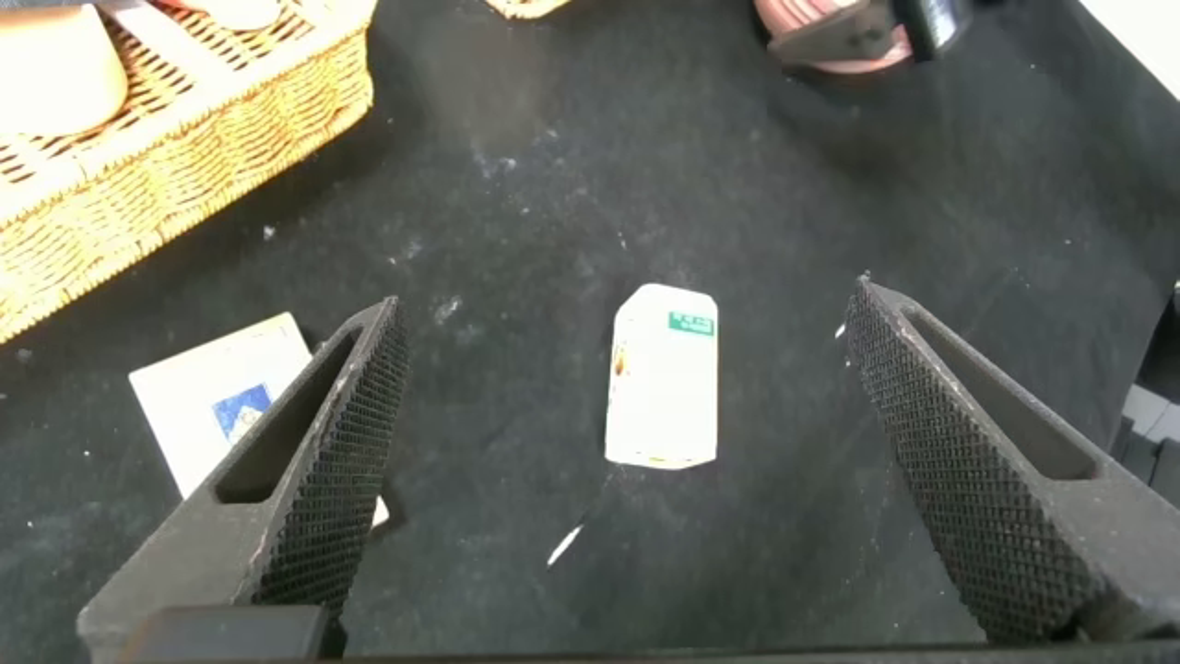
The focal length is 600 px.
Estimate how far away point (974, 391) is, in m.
0.091
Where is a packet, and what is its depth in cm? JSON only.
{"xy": [666, 377], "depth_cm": 27.0}
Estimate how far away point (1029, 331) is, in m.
0.405
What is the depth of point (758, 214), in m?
0.370
